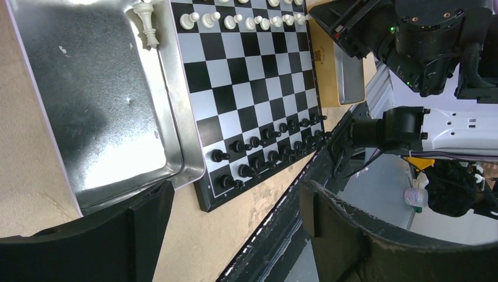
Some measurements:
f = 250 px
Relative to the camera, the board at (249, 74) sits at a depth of thirty-four centimetres.
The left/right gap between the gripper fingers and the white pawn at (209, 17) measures four centimetres to the left.
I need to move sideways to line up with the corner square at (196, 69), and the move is six centimetres to the left.
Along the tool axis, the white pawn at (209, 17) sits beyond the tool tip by twenty-two centimetres.
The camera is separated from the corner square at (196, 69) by twenty-nine centimetres.
